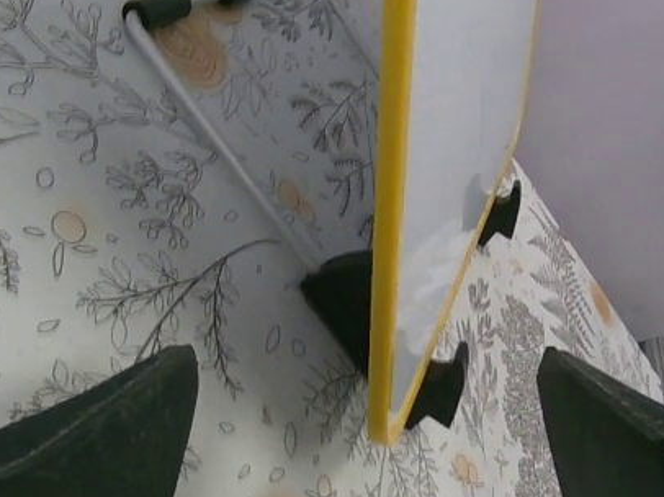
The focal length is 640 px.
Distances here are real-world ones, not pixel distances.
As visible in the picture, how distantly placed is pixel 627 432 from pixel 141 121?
0.532 feet

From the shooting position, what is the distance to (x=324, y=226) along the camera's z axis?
0.832 ft

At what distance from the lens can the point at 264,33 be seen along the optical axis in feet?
0.912

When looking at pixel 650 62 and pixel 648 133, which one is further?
pixel 648 133

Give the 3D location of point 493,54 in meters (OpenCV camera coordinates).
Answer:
(0.059, -0.070, 0.233)

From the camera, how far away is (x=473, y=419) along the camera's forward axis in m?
0.279

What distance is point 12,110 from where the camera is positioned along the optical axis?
16.8 cm

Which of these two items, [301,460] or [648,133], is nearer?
[301,460]

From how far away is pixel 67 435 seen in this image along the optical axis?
3.73 inches

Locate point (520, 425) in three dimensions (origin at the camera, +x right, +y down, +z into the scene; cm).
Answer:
(9.5, 8.9, 31.3)

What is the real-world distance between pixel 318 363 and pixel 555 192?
38.2 cm

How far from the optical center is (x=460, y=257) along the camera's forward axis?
246 mm

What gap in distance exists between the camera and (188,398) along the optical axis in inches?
5.87

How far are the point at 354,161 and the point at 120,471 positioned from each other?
0.673 ft

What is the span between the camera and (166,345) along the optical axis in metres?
0.173

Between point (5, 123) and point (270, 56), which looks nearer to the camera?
point (5, 123)

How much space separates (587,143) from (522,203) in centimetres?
9.6
